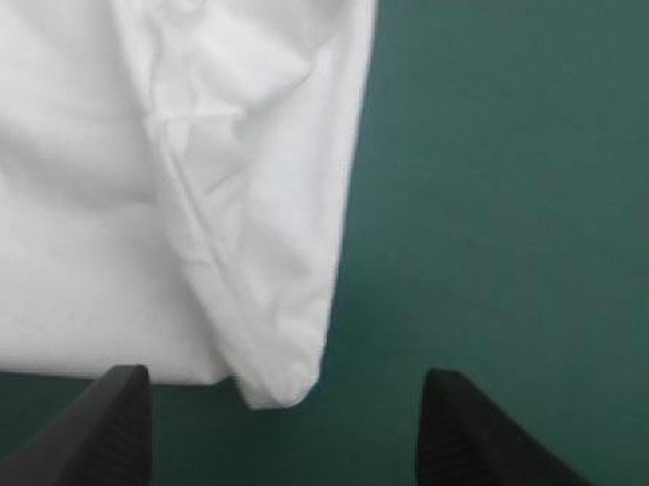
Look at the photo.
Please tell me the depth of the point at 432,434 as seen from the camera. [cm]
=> 11 cm
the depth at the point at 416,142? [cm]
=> 23 cm
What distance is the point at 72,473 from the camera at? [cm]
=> 8 cm
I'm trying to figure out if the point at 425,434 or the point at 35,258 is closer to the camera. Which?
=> The point at 425,434
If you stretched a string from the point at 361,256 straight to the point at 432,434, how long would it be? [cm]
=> 12 cm
